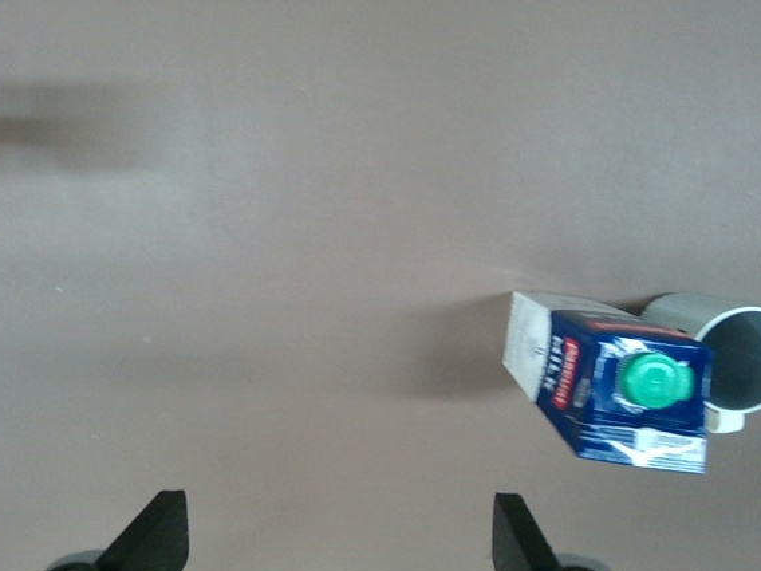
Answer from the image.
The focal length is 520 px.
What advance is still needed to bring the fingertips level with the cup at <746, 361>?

roughly 26.4 cm

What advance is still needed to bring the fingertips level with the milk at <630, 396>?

roughly 12.3 cm

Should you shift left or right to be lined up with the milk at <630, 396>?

right

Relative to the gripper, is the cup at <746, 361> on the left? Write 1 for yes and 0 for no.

0

